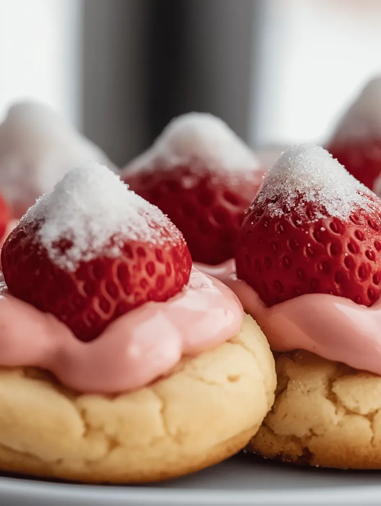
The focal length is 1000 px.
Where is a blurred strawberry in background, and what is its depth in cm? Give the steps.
Position in the image: (200, 182)
Edge pixels: (175, 119), (228, 257)
Apparent size = √((228 − 175)² + (257 − 119)²) = 148 px
Real size ≈ 3.4 cm
Distance from the camera = focal length × real size ÷ apparent size = 1000 × 3.4 ÷ 148 = 23.0 cm
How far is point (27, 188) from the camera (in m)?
0.25
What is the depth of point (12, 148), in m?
0.26
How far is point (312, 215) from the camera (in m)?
0.19
